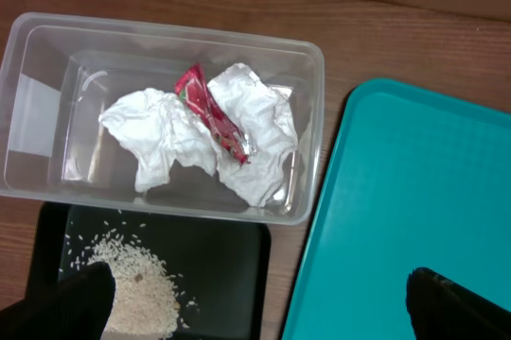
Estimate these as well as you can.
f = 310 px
Tell me if the tool tip is pointed at the red packet at (190, 86) with no more than 2 inches of miss. Write 1 for yes and 0 for no.

0

Fingertips: closer than 20 inches to the black tray at (214, 250)? Write 1 for yes and 0 for no.

1

How far must I push the gripper forward so the fingertips line up with the red packet at (190, 86)? [inches]

About 11.9 inches.

